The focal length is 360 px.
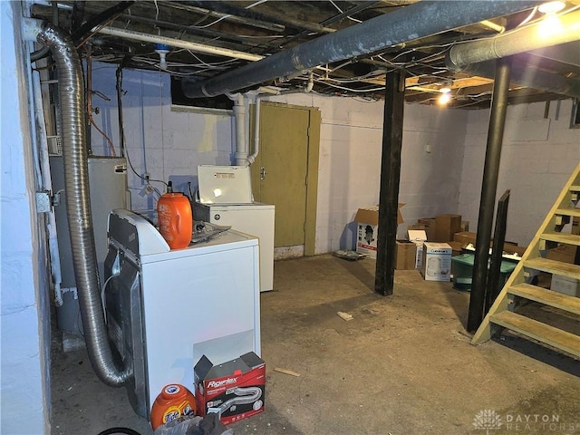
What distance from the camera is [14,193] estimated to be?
46.1 inches

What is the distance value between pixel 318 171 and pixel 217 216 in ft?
6.39

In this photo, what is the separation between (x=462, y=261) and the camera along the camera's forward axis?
3.66m

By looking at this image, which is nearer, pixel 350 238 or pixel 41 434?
pixel 41 434

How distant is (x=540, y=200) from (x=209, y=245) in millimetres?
4988

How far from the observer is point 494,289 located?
2.80 meters

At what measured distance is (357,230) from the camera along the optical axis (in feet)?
16.3

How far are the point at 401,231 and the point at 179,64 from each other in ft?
12.9

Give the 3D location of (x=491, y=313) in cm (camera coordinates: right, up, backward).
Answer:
(147, -70, -265)

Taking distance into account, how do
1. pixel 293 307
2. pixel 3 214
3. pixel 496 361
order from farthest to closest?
pixel 293 307, pixel 496 361, pixel 3 214

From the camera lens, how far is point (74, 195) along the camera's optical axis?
67.4 inches

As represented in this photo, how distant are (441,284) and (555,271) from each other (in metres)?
1.48

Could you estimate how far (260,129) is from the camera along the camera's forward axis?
164 inches

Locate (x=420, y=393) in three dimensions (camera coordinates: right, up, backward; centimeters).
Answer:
(75, -101, -208)

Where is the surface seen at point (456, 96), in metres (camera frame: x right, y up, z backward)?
(2.01, 1.46, -4.39)

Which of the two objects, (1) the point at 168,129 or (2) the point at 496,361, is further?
(1) the point at 168,129

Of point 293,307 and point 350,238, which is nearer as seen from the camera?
point 293,307

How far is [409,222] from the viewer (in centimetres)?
562

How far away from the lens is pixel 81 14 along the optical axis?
6.62 feet

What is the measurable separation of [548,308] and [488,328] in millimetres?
1116

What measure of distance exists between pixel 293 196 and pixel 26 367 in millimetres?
3505

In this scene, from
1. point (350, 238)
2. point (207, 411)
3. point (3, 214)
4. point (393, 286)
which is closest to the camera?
point (3, 214)

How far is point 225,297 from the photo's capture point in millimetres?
1854
